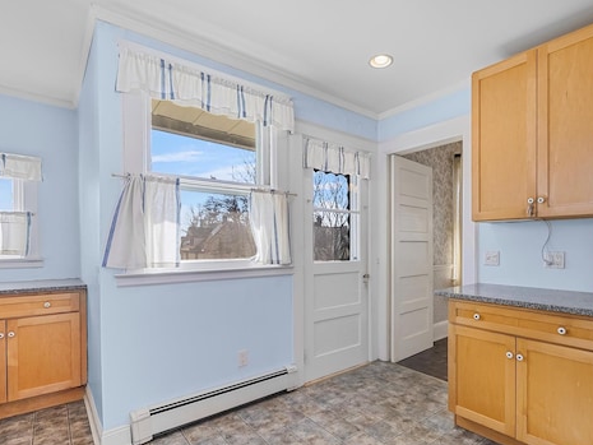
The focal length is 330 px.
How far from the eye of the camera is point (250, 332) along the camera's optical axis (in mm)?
2605

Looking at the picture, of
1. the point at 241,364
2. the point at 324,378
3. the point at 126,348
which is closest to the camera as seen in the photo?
the point at 126,348

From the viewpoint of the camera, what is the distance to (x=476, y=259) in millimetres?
2616

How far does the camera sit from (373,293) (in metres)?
3.44

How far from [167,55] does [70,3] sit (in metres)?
0.54

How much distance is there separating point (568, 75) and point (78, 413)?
157 inches

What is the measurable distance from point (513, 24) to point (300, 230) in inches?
81.0

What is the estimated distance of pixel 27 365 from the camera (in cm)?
260

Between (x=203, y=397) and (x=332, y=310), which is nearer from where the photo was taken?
(x=203, y=397)

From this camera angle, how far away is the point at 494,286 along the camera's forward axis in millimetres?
2411

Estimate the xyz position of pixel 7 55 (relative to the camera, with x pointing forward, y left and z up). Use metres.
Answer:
(2.73, 2.11, 1.22)

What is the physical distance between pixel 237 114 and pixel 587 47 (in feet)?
7.22

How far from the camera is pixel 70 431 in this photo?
90.6 inches

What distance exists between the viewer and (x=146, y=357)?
7.14 ft

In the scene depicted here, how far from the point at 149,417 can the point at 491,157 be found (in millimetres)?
2792

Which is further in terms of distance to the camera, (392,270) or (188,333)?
(392,270)

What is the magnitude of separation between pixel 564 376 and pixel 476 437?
739 millimetres

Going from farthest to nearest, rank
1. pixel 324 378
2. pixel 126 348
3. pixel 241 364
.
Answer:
pixel 324 378
pixel 241 364
pixel 126 348

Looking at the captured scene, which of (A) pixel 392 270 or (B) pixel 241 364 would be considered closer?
(B) pixel 241 364

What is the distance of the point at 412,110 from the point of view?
3.27m

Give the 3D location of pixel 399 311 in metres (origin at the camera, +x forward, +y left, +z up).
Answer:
(3.44, -1.11, -0.96)

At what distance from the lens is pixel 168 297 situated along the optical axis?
2.28m

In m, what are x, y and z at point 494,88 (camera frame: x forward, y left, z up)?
(2.22, -1.35, 0.91)
